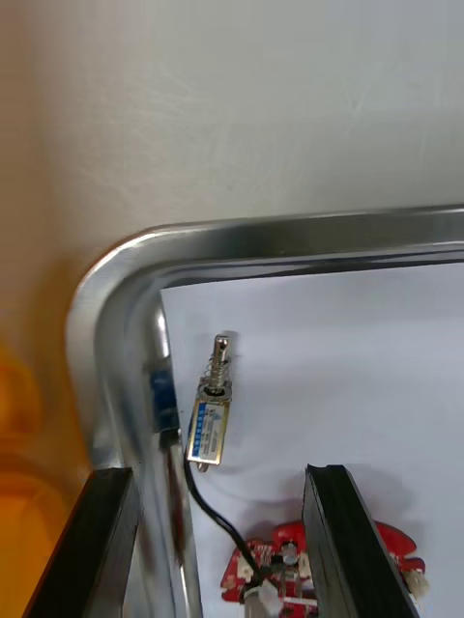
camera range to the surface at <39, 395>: 6.0 inches.
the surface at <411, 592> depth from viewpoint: 6.9 inches.
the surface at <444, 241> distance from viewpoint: 4.5 inches.
